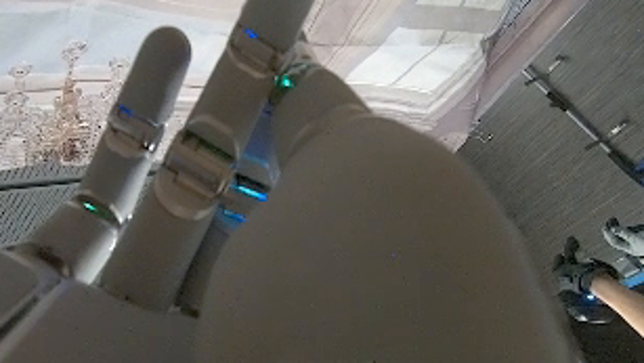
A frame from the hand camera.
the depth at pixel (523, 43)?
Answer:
93.8 centimeters
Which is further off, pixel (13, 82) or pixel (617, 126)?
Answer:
pixel (617, 126)
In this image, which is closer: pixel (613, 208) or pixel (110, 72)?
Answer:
pixel (110, 72)
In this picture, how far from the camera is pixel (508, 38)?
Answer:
92.5 centimeters
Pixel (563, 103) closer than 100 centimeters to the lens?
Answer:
nope
